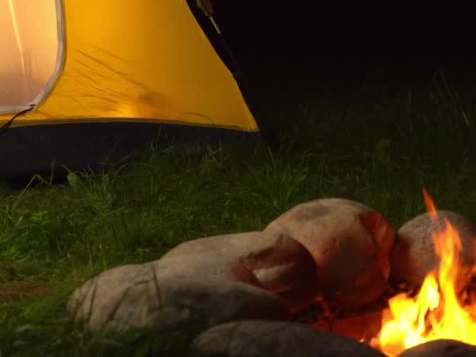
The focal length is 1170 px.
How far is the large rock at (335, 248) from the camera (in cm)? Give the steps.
Opposite edges: (300, 203), (378, 299)
Physical span: about 33.0 cm
Span in the image = sqrt((378 - 300)^2 + (299 - 203)^2) = 124 px
Distance = focal length * physical span / span in the image = 1170 * 33.0 / 124 = 311.4 cm
